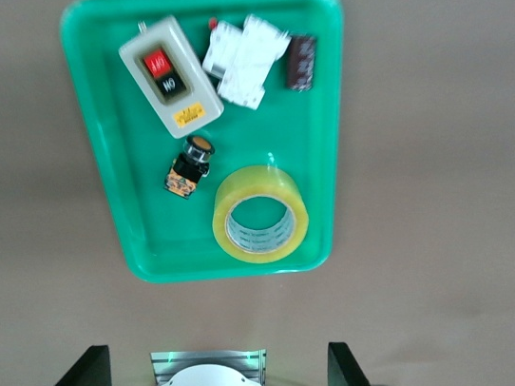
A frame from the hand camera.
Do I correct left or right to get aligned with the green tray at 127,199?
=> Looks like left.
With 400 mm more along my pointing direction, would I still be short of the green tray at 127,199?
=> No.
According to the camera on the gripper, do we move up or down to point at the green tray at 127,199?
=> It has to go up to point at the green tray at 127,199.
